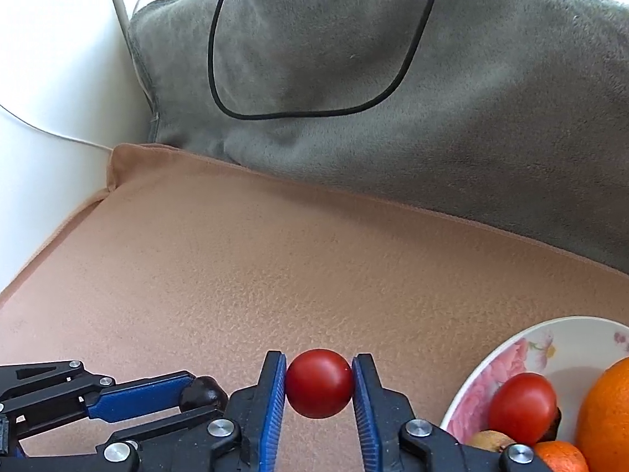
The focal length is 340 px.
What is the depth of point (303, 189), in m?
0.291
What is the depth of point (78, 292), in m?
0.260
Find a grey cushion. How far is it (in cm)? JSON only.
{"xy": [479, 93], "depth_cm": 15.1}
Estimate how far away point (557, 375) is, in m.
0.143
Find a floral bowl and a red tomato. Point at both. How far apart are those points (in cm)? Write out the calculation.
Floral bowl: at (523, 343), depth ~ 14.7 cm
Red tomato: at (318, 382), depth ~ 11.4 cm
Gap across the image ~ 10.3 cm
Depth gap = 14.7 - 11.4 = 3.3 cm
Distance = sqrt(gap across the image**2 + depth gap**2) = sqrt(10.3**2 + 3.3**2) = 10.8 cm
